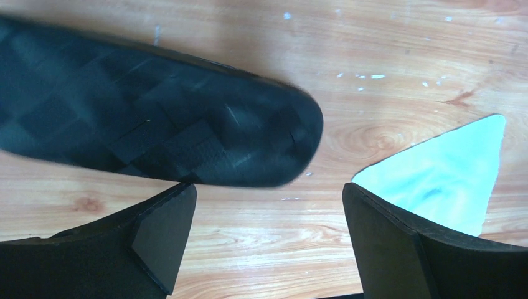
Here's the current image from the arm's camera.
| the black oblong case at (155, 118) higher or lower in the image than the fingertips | Higher |
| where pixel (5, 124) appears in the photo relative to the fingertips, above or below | Above |
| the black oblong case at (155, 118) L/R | Left |
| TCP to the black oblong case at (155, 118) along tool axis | 0.015 meters |
